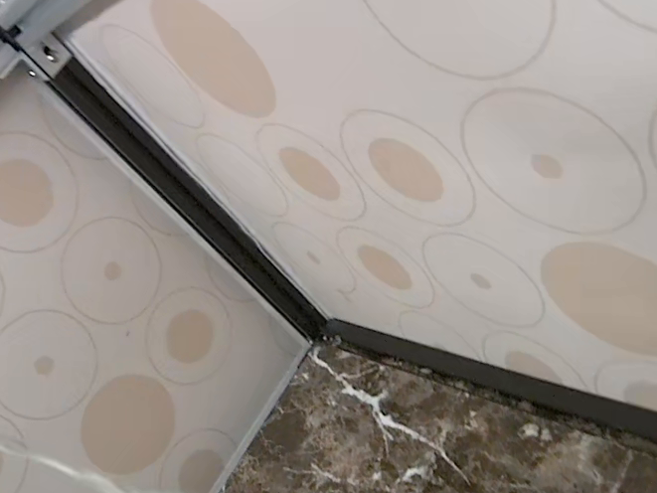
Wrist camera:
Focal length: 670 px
<question>The spot at (248, 195) or the spot at (373, 179), farther from camera? Return JSON.</question>
<answer>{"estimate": "spot at (248, 195)"}</answer>
<question>Camera distance of the spot at (487, 132) in inches? Return JSON.</question>
<answer>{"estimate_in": 14.9}</answer>
<question>which one is more distant the spot at (533, 141) or the spot at (16, 117)
Return JSON.</question>
<answer>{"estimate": "spot at (16, 117)"}</answer>
<question>checking depth order, the spot at (603, 218) or the spot at (627, 118) nearer the camera? Return JSON.</question>
<answer>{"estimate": "spot at (627, 118)"}</answer>
<question>Checking: how far is the spot at (373, 179) from the spot at (603, 218) in inches? Return JSON.</question>
<answer>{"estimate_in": 6.7}</answer>
<question>Between the spot at (533, 141) and the spot at (627, 118), what's the distance in inches? Return JSON.</question>
<answer>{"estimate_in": 2.2}</answer>
